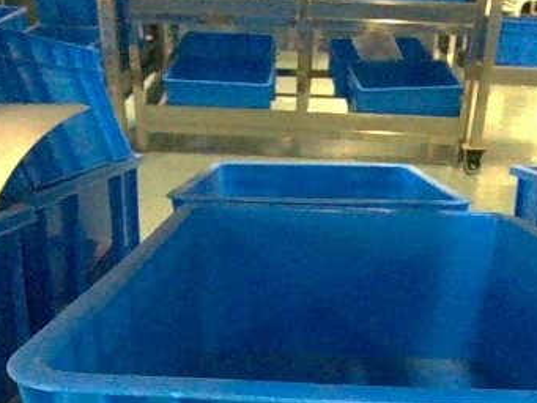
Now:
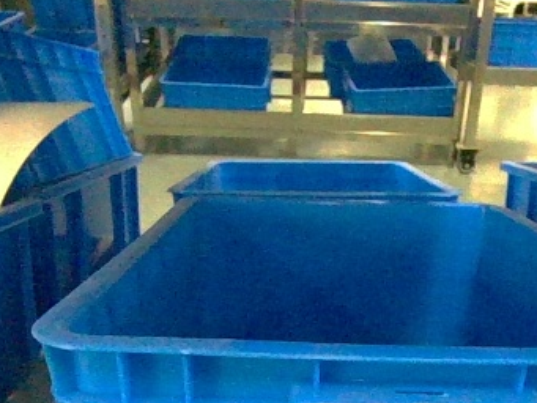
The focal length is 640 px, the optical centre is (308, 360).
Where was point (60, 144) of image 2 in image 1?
[56, 146]
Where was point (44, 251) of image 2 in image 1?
[38, 256]
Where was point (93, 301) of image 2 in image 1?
[78, 330]
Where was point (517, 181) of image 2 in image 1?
[527, 186]
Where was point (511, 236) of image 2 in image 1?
[525, 250]
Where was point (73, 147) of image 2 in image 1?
[69, 148]
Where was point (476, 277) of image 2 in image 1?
[486, 290]
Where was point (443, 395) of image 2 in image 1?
out of view
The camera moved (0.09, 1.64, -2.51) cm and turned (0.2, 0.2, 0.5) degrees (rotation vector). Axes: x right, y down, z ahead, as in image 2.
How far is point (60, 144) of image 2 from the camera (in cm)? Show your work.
Same point in image 1: (56, 146)
Lens distortion: small
With the camera's turn undone = (56, 146) rotated by (-0.2, -0.2, -0.5) degrees = (52, 150)
Disparity in x = 52 - 60 = -8 px, too small to triangulate
Depth: about 72.3 cm
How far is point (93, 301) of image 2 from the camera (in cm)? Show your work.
Same point in image 1: (78, 330)
Lens distortion: small
With the camera's turn undone = (78, 330) rotated by (-0.2, -0.2, -0.5) degrees = (75, 334)
Disparity in y = 334 - 301 = 33 px
Pixels from centre = 334 - 360 = -26 px
Depth = (focal length * move down - pixels from centre * move ahead) / disparity = (640 * 1.64 - (-26) * (-2.51)) / 33 = (1049.6 - 65.26) / 33 = 984.34 / 33 = 29.8 cm
